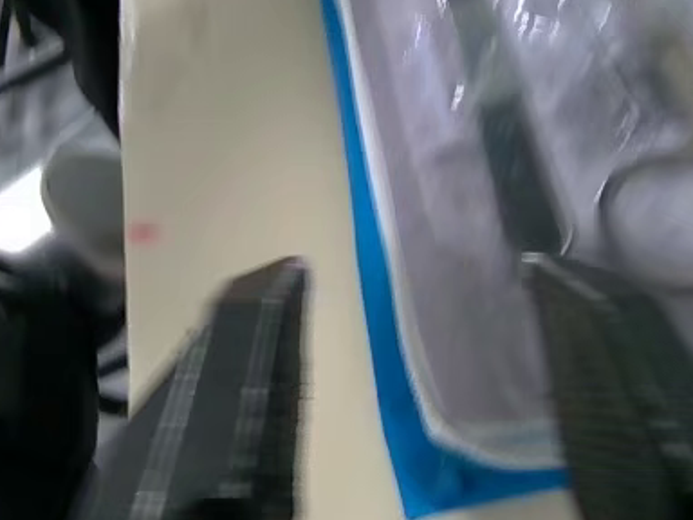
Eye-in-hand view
[INFO] pixel (529, 185) distance from viewpoint: 128 mm
[INFO] pixel (376, 443) distance from viewpoint: 115 mm
[INFO] pixel (509, 358) distance from viewpoint: 112 mm
[INFO] pixel (558, 264) distance from viewpoint: 93 mm
[INFO] pixel (502, 248) distance from viewpoint: 123 mm
[INFO] pixel (634, 107) distance from viewpoint: 128 mm
[INFO] pixel (634, 268) z-depth: 113 mm
[INFO] dist pixel (502, 248) to pixel (529, 185): 14 mm
